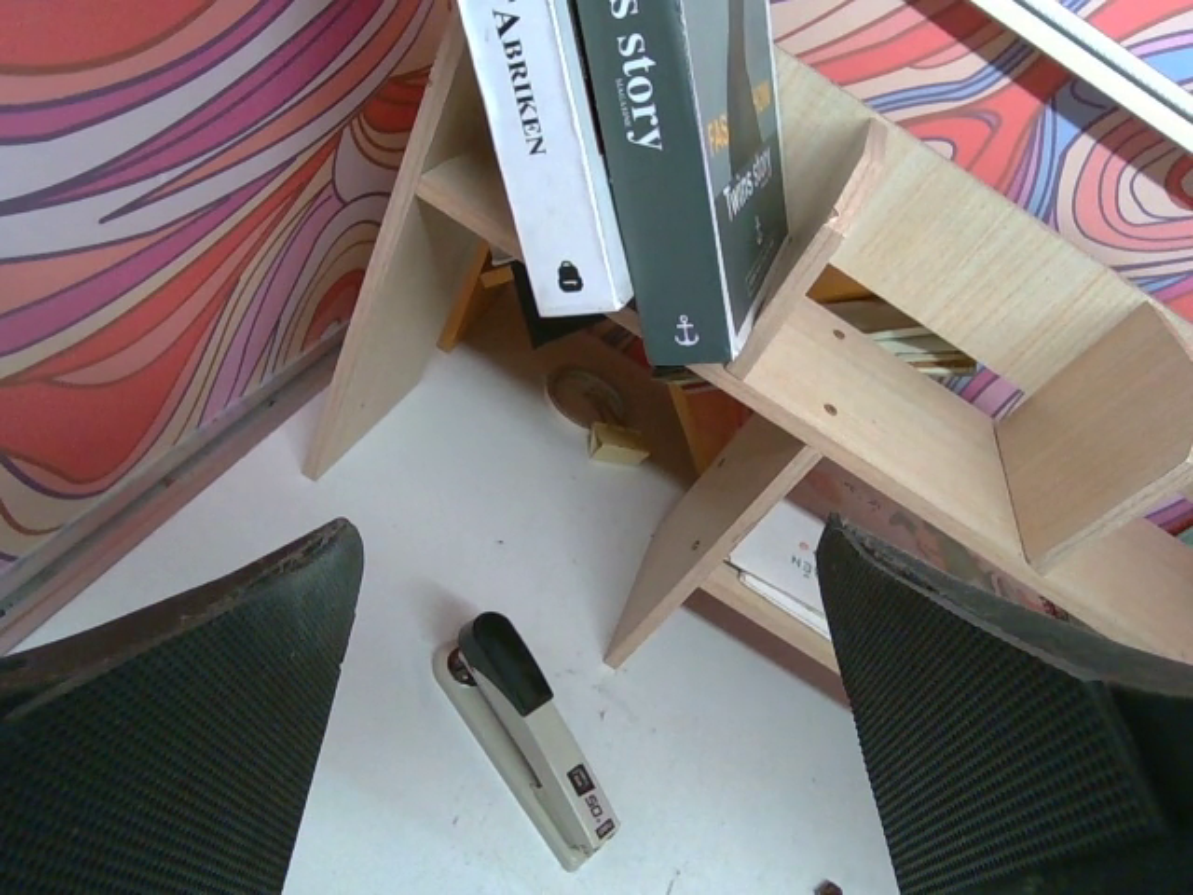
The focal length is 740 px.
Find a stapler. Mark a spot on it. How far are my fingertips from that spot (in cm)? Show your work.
Where the fingertips would meet: at (588, 535), depth ≈ 14.9 cm
Stapler: at (487, 672), depth ≈ 42.6 cm
Ahead = object depth − fingertip depth = 42.6 − 14.9 = 27.7 cm
Right of the fingertips ≈ -6.2 cm
Down from the fingertips ≈ 11.3 cm
Total distance = √(ahead² + right² + down²) = √(27.7² + (-6.2)² + 11.3²) = 30.6 cm
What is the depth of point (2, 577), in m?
0.433
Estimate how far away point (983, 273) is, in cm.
43.1
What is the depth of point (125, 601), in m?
0.407
